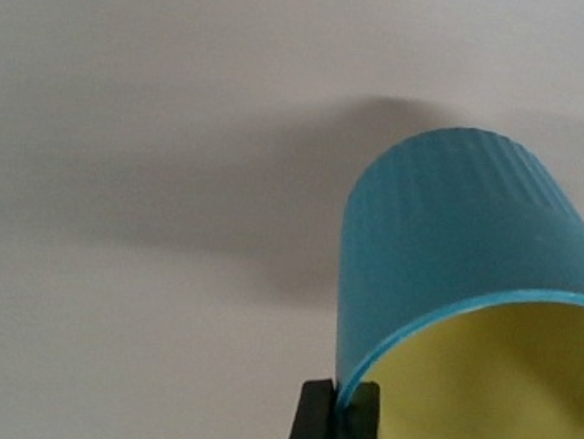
farther from viewpoint the surface at (510, 118) vs the surface at (289, 299) = the surface at (289, 299)
proximity winner the surface at (33, 31) vs the surface at (477, 401) = the surface at (477, 401)
distance the surface at (510, 118) to the surface at (470, 360) = 99 mm
range the surface at (477, 401) to the surface at (2, 85) = 207 mm
range to the surface at (387, 396) = 200 mm
